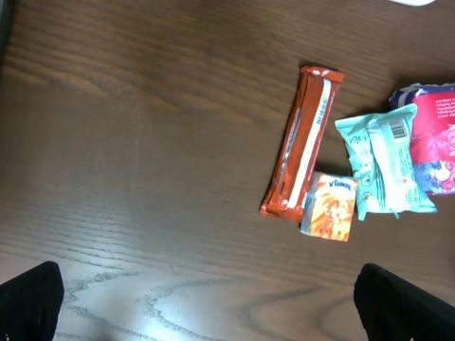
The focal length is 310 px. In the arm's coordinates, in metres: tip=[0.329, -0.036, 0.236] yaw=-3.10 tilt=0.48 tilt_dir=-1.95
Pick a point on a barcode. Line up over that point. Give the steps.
Barcode: pixel (397, 127)
Spot straight below the gripper: (157, 197)
Error right in the image ≈ 0.258 m
Error up in the image ≈ 0.081 m
Image right, in the arm's axes = (cos(yaw), sin(yaw)) = (cos(-3.10), sin(-3.10)) = (-0.999, -0.042)
Image up, in the arm's axes = (-sin(yaw), cos(yaw)) = (0.042, -0.999)
Move = error right × image right + error up × image up = 0.258 × (-0.999, -0.042) + 0.081 × (0.042, -0.999) = (-0.254, -0.092) m
Goal = tip + move = (0.329, -0.036) + (-0.254, -0.092) = (0.075, -0.128) m
Length of the move = √((-0.254)² + (-0.092)²) = 0.270 m
Lined up already (within 0.02 m)? 0.270 ≥ 0.02, so no
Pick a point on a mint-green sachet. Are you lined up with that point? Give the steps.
Mint-green sachet: pixel (376, 133)
Spot straight below the gripper: (157, 197)
Error right in the image ≈ 0.239 m
Error up in the image ≈ 0.075 m
Image right, in the arm's axes = (cos(yaw), sin(yaw)) = (cos(-3.10), sin(-3.10)) = (-0.999, -0.042)
Image up, in the arm's axes = (-sin(yaw), cos(yaw)) = (0.042, -0.999)
Move = error right × image right + error up × image up = 0.239 × (-0.999, -0.042) + 0.075 × (0.042, -0.999) = (-0.236, -0.085) m
Goal = tip + move = (0.329, -0.036) + (-0.236, -0.085) = (0.093, -0.121) m
Length of the move = √((-0.236)² + (-0.085)²) = 0.251 m
Lined up (within 0.02 m)? 0.251 ≥ 0.02, so no
